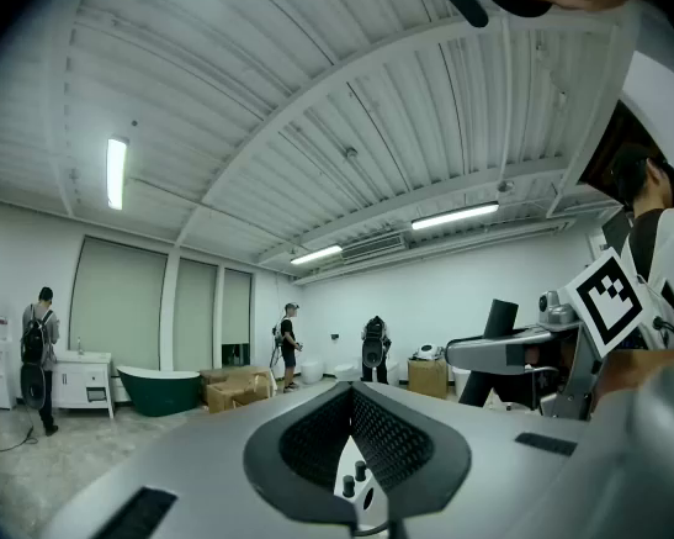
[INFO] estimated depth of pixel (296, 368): 174.0 in
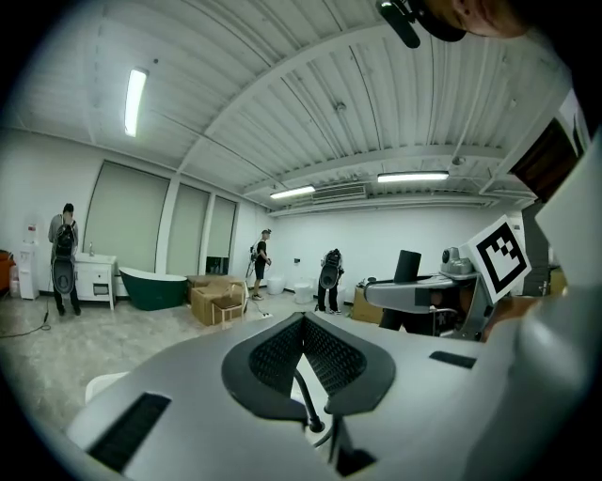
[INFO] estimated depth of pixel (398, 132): 56.9 in
